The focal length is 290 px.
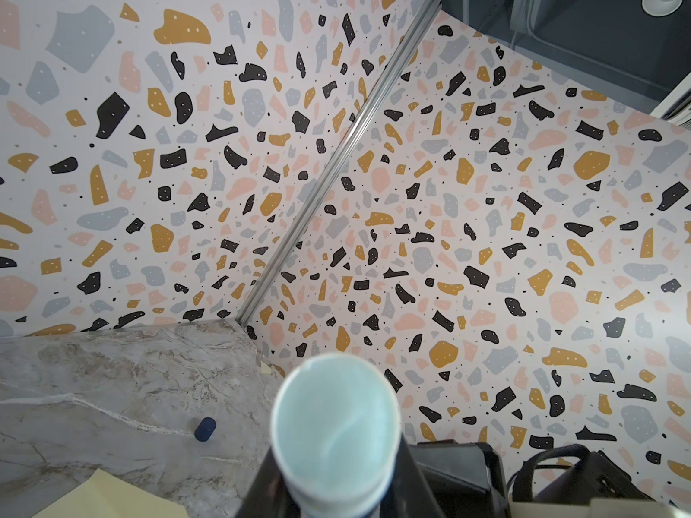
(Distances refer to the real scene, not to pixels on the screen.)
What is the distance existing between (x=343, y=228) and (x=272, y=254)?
214 mm

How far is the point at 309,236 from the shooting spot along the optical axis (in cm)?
82.8

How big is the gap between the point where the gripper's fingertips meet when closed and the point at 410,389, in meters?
0.666

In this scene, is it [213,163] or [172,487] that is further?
[213,163]

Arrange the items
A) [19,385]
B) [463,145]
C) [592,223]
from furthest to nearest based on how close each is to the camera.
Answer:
[463,145] → [592,223] → [19,385]

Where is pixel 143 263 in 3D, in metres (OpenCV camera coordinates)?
(-0.380, 0.009, 0.541)

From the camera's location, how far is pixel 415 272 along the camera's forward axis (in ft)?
2.375

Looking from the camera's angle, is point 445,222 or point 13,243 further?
point 445,222

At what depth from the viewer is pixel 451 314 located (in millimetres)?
685

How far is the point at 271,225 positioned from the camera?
0.757m

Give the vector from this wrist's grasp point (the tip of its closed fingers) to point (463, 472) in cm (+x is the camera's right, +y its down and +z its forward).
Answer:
(6.0, 4.4, 4.9)

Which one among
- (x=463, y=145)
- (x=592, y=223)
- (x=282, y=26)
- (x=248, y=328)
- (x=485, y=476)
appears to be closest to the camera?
(x=485, y=476)

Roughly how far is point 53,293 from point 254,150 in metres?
0.402

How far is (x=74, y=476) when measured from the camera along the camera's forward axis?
329 millimetres

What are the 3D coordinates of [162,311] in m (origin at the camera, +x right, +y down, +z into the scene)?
(-0.404, 0.108, 0.631)

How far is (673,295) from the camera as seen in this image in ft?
1.820

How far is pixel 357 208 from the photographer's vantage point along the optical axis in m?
0.788

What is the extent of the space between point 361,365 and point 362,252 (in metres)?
0.714

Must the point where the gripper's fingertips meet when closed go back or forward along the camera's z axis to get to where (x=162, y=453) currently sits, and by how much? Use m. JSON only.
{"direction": "forward", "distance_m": 0.317}

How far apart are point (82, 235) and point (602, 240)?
0.948 m

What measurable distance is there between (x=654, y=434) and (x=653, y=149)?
51.9cm

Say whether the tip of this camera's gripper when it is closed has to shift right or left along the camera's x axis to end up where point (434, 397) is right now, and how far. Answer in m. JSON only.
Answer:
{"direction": "right", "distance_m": 0.211}

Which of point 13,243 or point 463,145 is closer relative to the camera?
point 13,243

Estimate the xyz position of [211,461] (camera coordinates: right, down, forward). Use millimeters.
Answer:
(-211, 300, 443)

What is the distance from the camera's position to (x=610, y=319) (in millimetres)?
582

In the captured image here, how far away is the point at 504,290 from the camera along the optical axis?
2.148ft

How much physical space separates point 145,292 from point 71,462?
300mm
